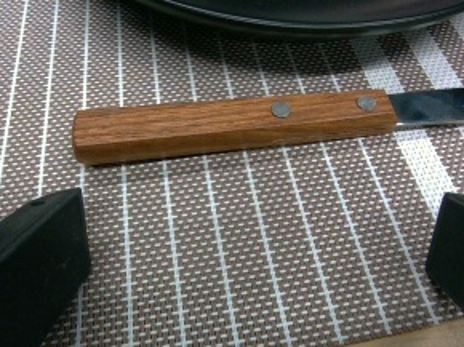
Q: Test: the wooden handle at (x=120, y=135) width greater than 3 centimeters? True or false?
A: false
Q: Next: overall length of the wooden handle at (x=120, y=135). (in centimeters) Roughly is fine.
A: 10 centimeters
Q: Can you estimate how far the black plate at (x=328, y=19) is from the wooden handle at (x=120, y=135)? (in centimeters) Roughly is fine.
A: 8 centimeters
